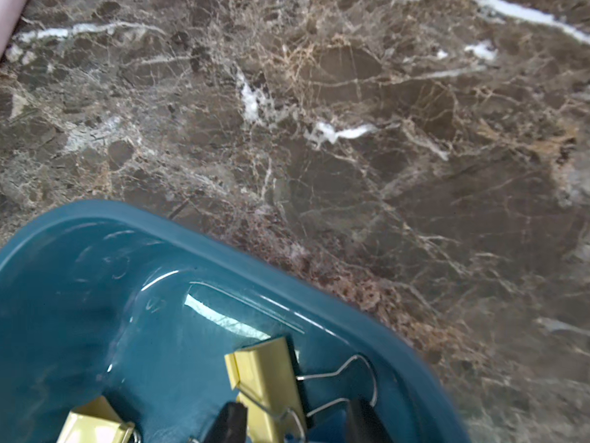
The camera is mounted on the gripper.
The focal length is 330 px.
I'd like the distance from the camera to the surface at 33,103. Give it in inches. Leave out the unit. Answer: 8.0
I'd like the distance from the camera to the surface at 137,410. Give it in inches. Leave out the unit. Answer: 6.1
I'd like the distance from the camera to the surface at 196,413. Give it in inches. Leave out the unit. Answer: 5.9
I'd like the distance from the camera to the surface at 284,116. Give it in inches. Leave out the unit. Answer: 6.5
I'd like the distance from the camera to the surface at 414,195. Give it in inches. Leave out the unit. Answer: 5.8
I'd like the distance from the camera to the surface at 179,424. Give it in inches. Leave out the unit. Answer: 6.0
